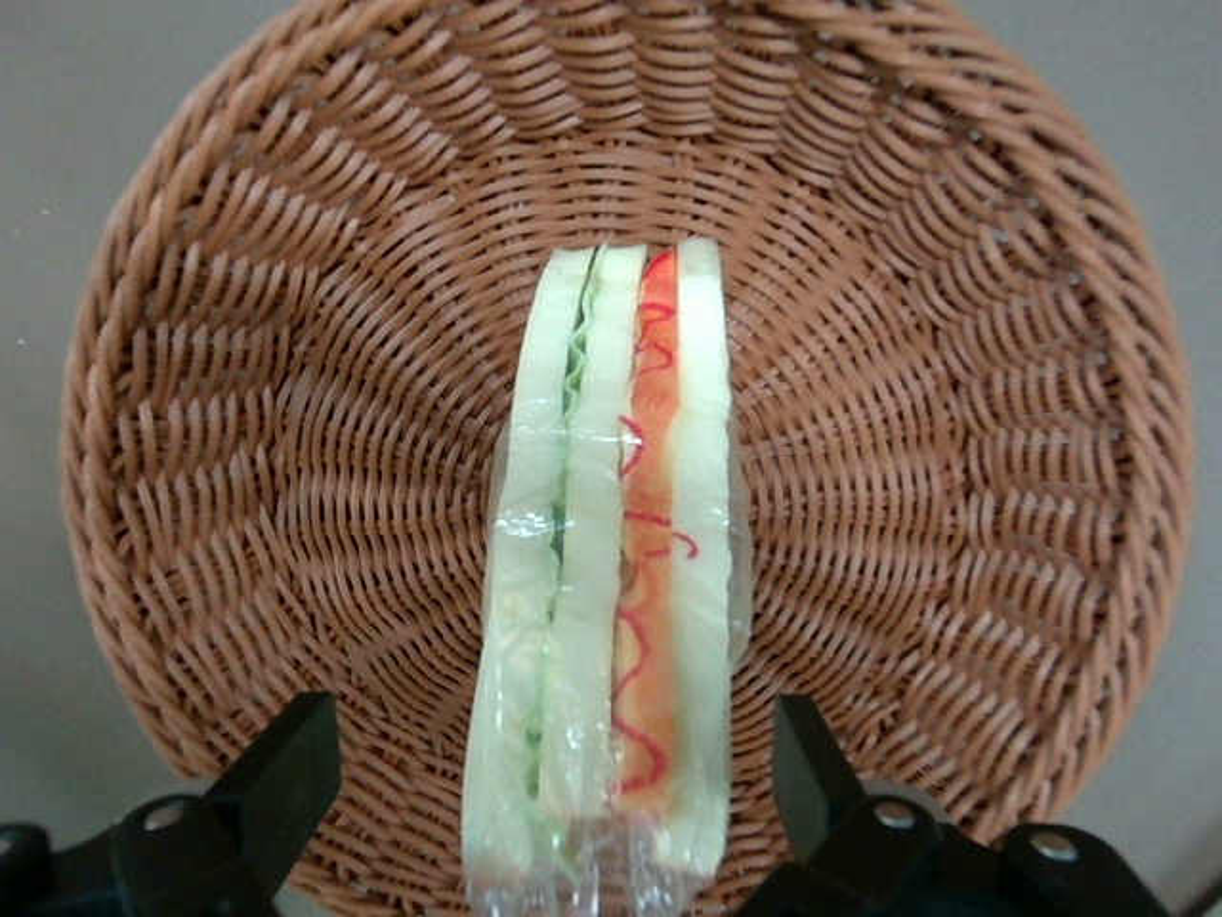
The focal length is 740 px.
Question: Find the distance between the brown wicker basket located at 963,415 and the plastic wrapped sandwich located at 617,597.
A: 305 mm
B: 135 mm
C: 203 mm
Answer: B: 135 mm

